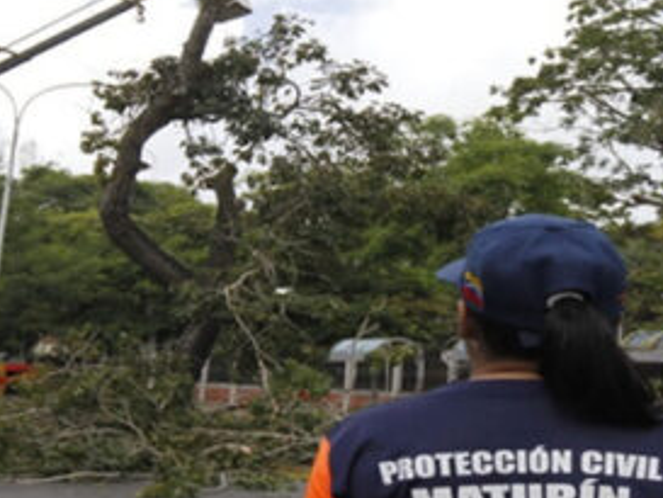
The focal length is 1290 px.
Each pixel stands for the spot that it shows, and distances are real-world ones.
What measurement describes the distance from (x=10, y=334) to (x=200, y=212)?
1790cm

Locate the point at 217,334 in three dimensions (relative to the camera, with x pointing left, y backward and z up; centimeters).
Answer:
(149, -1686, -111)

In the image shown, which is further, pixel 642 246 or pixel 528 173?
pixel 528 173

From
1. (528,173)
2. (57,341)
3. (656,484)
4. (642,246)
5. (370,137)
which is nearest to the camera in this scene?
(656,484)

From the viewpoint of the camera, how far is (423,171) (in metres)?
19.2

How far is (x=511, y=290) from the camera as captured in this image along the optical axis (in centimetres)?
191

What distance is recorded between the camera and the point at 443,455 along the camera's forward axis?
72.5 inches

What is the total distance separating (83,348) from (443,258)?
19021 mm

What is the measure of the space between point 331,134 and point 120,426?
6.03 m

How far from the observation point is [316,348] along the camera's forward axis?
16705 millimetres

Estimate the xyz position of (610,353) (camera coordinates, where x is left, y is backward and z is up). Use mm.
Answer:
(-395, -1815, -148)

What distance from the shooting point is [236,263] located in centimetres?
1677

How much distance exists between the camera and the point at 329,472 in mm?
1878

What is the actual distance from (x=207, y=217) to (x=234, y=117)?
13.6 feet

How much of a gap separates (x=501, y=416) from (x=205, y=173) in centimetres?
1613

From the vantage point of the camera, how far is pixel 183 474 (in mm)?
12151

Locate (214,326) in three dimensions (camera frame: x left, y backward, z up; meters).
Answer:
(1.49, -16.55, -1.00)

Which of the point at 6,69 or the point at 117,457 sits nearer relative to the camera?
the point at 117,457

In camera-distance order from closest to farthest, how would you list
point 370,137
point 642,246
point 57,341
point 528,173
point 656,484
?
point 656,484 → point 57,341 → point 370,137 → point 642,246 → point 528,173

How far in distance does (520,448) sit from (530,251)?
0.29m

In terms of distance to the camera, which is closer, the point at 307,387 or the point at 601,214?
the point at 307,387

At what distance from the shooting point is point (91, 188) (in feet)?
189

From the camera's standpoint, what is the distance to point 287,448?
1340 centimetres
